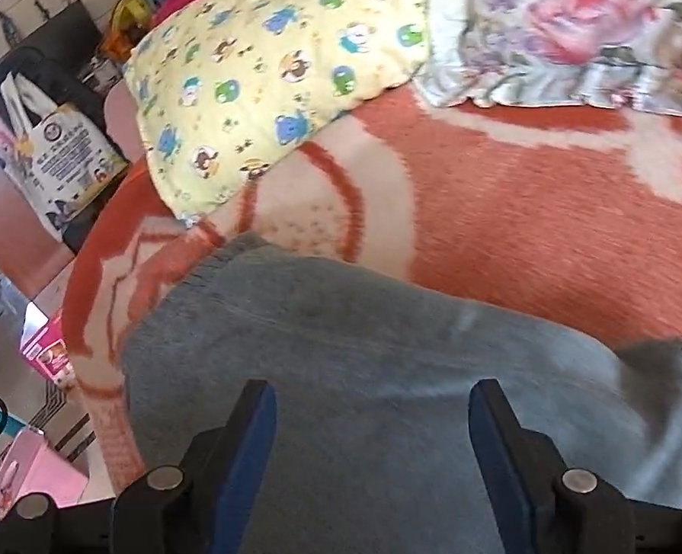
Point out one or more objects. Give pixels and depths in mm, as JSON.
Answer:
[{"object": "sweatpants", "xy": [376, 376], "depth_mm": 208}, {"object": "blanket", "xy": [642, 238], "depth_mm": 220}]

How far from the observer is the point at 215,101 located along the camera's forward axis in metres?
0.425

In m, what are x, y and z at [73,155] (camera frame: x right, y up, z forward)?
(-0.878, 0.387, 1.320)

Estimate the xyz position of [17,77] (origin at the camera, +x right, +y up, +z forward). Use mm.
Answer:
(-1081, 645, 1174)

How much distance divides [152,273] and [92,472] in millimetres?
1178

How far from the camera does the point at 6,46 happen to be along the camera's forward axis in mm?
1766

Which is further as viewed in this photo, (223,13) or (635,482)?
(223,13)

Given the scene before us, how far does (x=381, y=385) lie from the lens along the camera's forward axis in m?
0.203

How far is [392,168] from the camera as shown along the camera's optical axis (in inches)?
15.18

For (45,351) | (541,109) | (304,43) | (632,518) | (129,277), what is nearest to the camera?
(632,518)

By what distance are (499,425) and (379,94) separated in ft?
1.306

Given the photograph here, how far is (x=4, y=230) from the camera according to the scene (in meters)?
1.727

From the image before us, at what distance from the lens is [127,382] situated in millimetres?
303

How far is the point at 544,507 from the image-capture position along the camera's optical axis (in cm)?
6.8

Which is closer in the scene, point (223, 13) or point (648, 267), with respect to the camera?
point (648, 267)

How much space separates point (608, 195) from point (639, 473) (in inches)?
7.26

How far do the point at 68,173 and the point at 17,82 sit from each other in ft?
1.235

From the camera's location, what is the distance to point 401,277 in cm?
30.9
